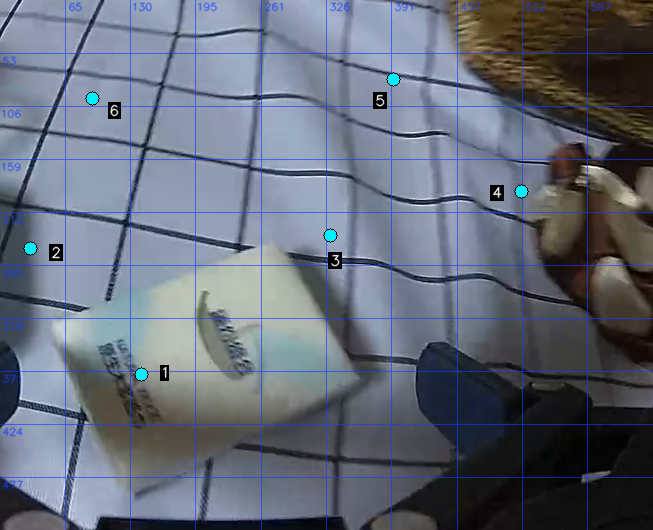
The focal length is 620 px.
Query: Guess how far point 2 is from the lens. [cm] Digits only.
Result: 19.2
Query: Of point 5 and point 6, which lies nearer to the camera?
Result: point 6
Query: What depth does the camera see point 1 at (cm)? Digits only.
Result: 15.6
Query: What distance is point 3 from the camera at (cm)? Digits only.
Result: 22.2
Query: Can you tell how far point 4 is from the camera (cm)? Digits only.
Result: 26.1
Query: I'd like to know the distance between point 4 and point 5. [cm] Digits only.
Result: 7.6
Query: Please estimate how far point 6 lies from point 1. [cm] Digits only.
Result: 12.6
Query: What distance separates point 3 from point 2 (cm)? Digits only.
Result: 10.4
